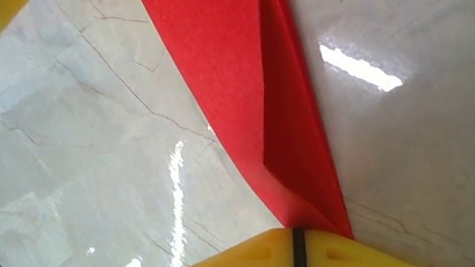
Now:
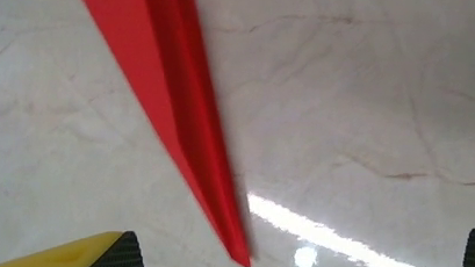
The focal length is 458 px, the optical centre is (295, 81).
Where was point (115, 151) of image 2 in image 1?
[129, 114]
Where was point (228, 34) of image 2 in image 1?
out of view
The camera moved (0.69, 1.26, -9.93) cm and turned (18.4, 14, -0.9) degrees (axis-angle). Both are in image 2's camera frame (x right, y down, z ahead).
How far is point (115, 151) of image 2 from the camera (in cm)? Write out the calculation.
Same point in image 1: (129, 114)
Lens distortion: small
Corrected for the turn = (129, 114) rotated by (-18.4, -14, 0.9) degrees = (-38, 284)
Shift in x = -38 - 115 = -153 px
Pixels from centre = -38 - 295 = -333 px
Depth = (focal length * move right - pixels from centre * move ahead) / shift = (458 * 0.69 - (-333) * (-9.93)) / (-153) = (316.02 - 3306.69) / (-153) = -2990.67 / (-153) = 19.5 cm
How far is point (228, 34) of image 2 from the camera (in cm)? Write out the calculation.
Same point in image 1: out of view, so can't triangulate
Estimated depth: about 17.0 cm
